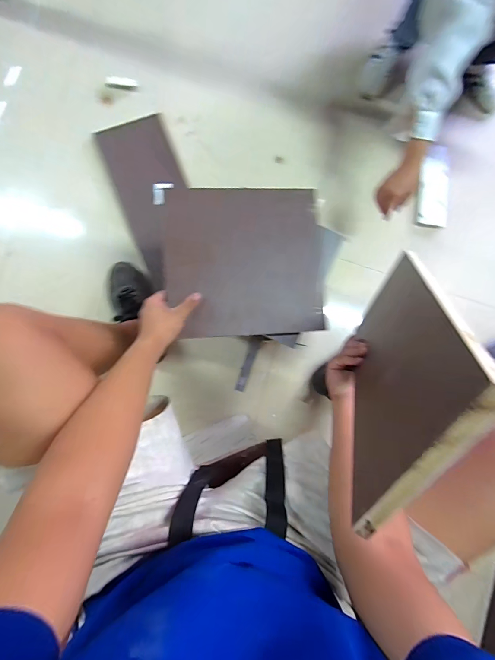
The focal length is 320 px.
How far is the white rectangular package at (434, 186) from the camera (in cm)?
97.9
